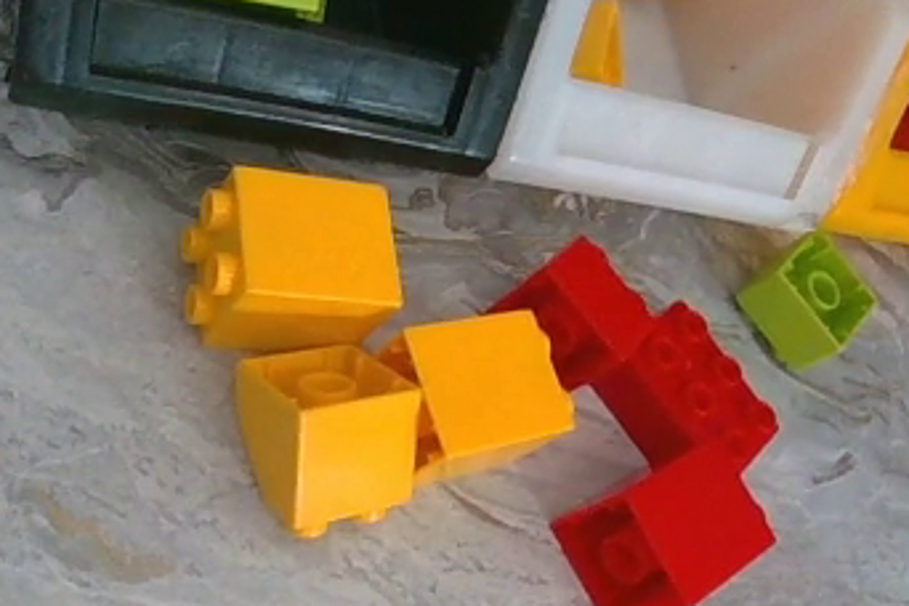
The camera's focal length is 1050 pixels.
If the yellow-orange lego at column 291, row 253 rolls and bumps the red lego at column 594, row 320, does the red lego at column 594, row 320 get pushed right or left as the camera sees it?
=> right
If a flashlight at the yellow-orange lego at column 291, row 253 were aimed straight at the red lego at column 594, row 320, which way across the photo would its beam point, right or left?
=> right
